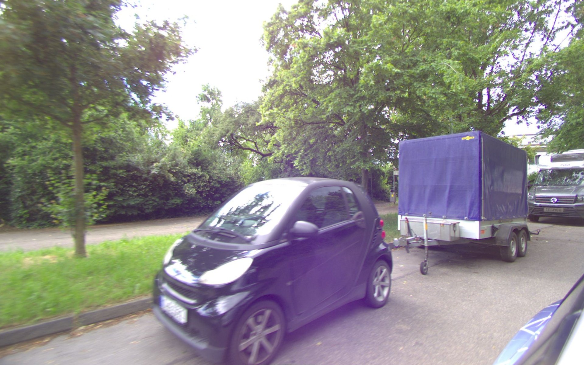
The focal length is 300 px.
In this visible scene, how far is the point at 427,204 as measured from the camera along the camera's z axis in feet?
19.8

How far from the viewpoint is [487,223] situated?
218 inches

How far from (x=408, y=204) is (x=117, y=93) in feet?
20.5

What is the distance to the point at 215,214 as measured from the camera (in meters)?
3.61

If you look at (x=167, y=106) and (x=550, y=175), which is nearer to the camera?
(x=167, y=106)

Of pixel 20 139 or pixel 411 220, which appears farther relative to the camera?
pixel 20 139

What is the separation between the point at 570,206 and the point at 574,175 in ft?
14.5

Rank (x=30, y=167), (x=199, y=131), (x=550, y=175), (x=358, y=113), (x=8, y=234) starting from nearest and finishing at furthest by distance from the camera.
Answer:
(x=358, y=113)
(x=8, y=234)
(x=30, y=167)
(x=550, y=175)
(x=199, y=131)

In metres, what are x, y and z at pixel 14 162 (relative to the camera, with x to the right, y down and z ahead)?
(-9.05, -0.52, 10.00)

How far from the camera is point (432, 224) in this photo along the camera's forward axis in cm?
552

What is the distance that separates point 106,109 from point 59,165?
6739 millimetres

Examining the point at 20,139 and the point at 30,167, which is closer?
the point at 30,167

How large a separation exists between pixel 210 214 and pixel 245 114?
595 inches

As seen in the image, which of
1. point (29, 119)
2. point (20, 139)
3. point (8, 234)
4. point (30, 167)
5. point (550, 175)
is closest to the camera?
point (29, 119)

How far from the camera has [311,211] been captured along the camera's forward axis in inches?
189

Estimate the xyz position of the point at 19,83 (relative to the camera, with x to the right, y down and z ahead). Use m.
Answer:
(-3.58, -1.22, 4.03)

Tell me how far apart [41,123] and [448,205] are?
7492 millimetres

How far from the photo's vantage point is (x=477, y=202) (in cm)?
533

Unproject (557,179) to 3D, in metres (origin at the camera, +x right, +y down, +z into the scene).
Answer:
(11.68, 0.01, 13.08)

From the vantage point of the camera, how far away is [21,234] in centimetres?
932

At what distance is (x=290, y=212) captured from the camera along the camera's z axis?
432cm

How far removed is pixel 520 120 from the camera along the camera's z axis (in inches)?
819

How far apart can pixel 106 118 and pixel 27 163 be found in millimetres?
7016
